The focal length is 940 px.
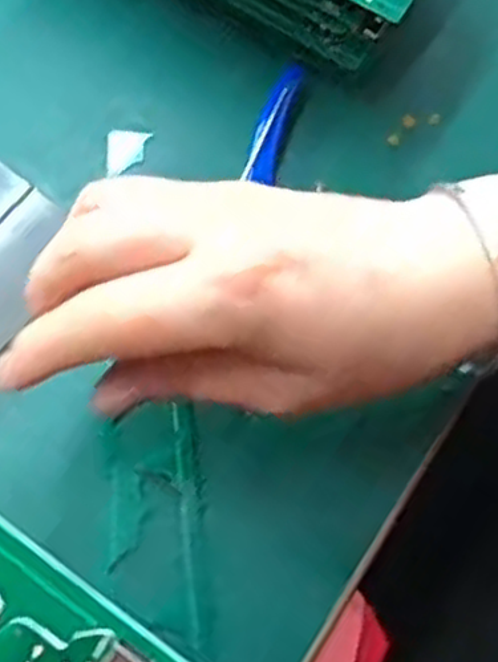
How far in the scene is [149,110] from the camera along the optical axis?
1.249 feet

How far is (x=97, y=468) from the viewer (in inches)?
13.13

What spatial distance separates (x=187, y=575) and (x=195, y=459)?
0.121 ft

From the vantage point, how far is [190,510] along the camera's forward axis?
33.4 centimetres

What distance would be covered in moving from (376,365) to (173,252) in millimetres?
64

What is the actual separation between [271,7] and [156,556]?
20.7 centimetres

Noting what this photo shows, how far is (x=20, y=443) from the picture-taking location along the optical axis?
330mm

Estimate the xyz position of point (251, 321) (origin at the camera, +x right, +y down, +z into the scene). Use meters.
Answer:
(0.001, -0.003, 0.246)

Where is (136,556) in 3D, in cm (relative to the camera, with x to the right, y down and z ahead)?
(-3.8, 7.4, 32.9)

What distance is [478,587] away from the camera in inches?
16.02

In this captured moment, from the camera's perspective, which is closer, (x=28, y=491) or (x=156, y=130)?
(x=28, y=491)

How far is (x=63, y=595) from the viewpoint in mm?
197

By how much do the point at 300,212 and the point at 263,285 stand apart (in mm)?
44

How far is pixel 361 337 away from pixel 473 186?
8.1 centimetres

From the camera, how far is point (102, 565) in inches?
12.87

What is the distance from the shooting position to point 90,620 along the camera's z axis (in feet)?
0.64

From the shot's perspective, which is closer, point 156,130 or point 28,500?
point 28,500

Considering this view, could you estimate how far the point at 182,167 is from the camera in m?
0.38

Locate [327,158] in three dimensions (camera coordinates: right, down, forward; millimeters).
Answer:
(36, -79, 426)

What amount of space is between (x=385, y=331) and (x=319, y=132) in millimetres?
179

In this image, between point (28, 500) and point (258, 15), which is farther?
point (258, 15)
